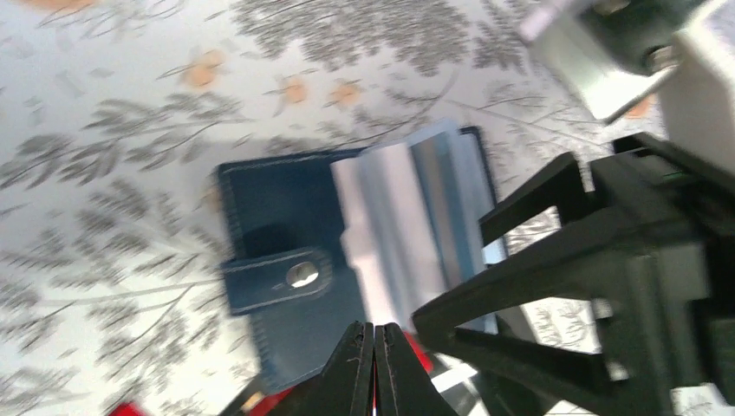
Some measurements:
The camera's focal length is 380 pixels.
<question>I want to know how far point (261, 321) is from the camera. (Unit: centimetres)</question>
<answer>~17.0 cm</answer>
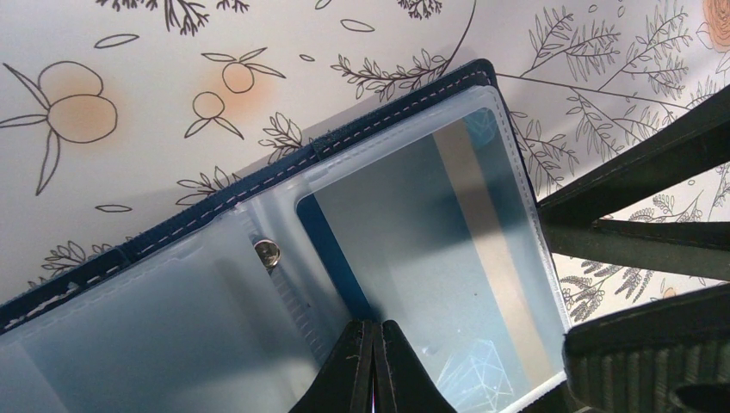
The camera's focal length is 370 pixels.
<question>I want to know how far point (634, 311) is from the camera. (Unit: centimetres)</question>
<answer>~6.0 cm</answer>
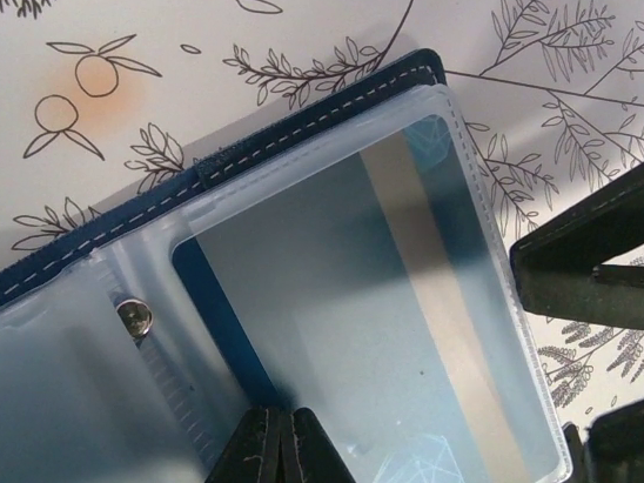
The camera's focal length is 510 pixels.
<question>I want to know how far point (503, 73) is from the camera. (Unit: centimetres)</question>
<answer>~12.8 cm</answer>
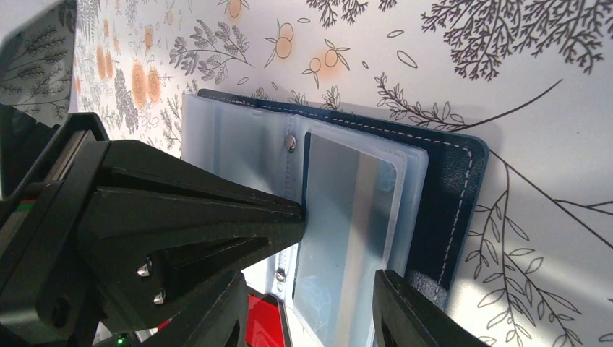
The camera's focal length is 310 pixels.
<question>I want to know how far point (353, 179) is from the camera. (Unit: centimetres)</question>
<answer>~11.2 cm</answer>
